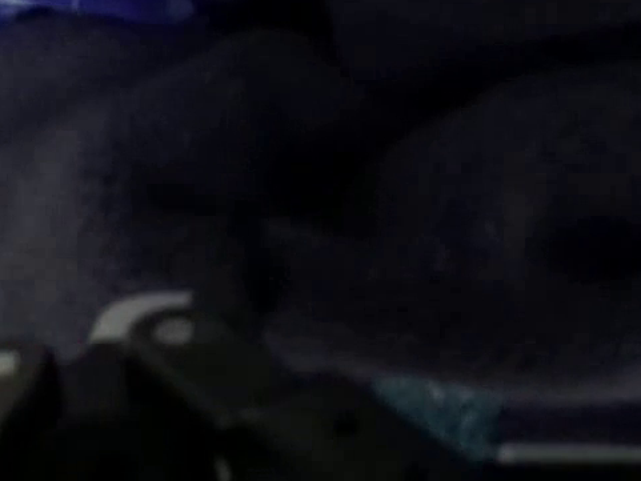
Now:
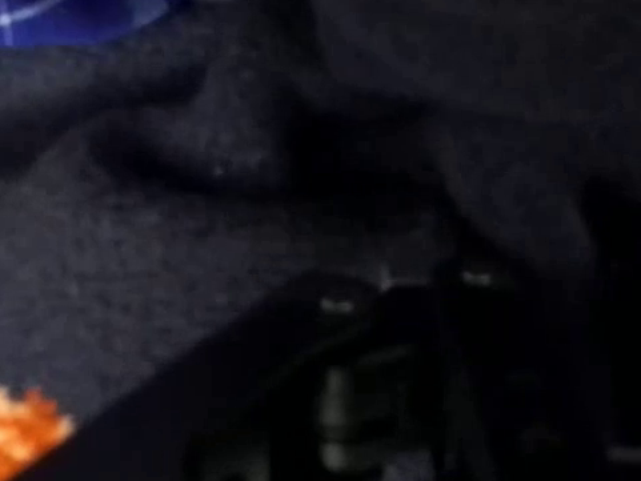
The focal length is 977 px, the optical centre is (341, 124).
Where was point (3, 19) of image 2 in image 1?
out of view
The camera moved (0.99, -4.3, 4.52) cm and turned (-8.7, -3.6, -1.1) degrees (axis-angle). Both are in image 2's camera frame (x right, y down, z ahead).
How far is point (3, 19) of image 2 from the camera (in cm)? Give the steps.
Same point in image 1: out of view, so can't triangulate
Depth by eye ≈ 14.4 cm
